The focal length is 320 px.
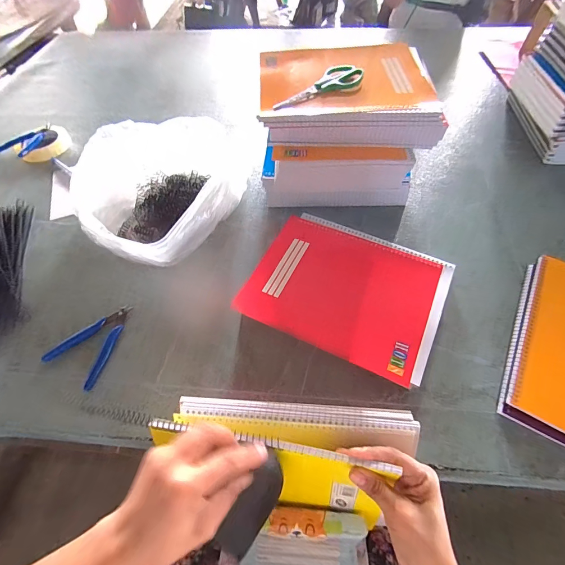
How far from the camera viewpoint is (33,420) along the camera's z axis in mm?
409

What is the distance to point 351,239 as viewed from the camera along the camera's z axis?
1.665ft

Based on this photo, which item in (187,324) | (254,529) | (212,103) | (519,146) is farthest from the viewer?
(212,103)

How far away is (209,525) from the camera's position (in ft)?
0.841

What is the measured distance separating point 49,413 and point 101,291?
0.181 metres

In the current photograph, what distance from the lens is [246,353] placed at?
43.2 centimetres

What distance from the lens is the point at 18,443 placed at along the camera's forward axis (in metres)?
1.156

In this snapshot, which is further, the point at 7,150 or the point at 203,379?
the point at 7,150

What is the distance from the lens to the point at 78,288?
510 millimetres

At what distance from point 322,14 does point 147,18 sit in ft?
3.718

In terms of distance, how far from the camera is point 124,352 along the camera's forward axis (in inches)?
17.40

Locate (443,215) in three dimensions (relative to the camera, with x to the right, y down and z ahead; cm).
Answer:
(28.1, -11.7, 56.1)

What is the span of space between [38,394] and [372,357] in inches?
17.01

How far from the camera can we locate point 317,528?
356 millimetres

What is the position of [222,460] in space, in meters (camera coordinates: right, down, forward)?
(-0.048, 0.143, 0.260)

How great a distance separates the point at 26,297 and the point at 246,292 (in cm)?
34.9

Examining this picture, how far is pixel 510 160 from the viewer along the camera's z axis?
65.0 cm

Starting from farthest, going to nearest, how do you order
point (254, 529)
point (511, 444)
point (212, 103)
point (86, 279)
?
point (212, 103)
point (86, 279)
point (511, 444)
point (254, 529)

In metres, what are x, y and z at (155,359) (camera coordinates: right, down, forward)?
(-0.173, 0.104, 0.438)

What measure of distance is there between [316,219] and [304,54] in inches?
10.91

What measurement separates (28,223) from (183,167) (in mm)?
298

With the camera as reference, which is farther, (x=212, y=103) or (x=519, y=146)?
(x=212, y=103)
